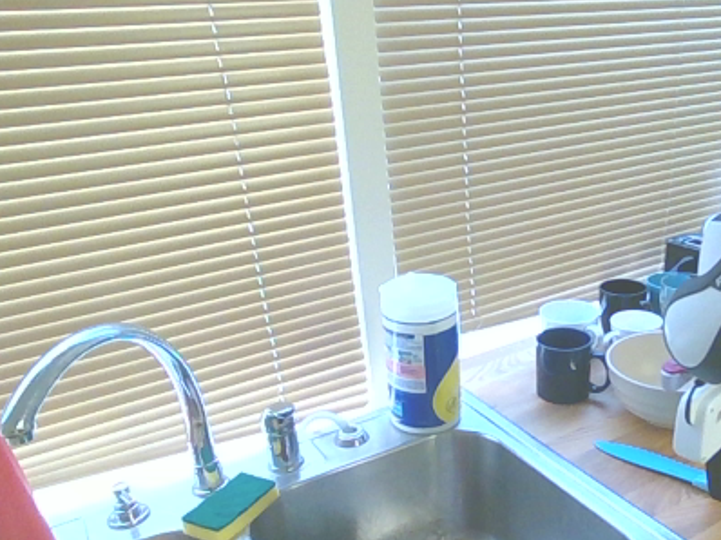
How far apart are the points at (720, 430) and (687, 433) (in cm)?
4.5
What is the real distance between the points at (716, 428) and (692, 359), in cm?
16.1
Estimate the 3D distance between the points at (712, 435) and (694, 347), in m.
0.173
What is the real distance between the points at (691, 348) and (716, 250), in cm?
13.8
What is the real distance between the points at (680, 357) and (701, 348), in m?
0.030
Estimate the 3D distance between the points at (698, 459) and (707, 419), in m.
0.046
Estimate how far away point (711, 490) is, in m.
0.859
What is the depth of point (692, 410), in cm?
75.2
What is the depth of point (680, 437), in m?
0.769
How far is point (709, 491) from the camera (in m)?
0.862
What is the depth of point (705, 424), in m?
0.749
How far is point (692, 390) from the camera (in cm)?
74.5
